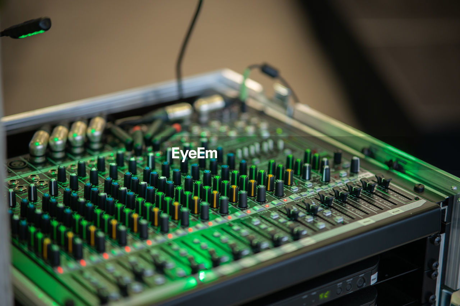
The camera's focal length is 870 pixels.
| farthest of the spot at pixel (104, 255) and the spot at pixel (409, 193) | The spot at pixel (409, 193) |
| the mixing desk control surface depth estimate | 90.9 cm |
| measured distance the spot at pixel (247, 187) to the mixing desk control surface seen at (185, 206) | 7.5 cm |
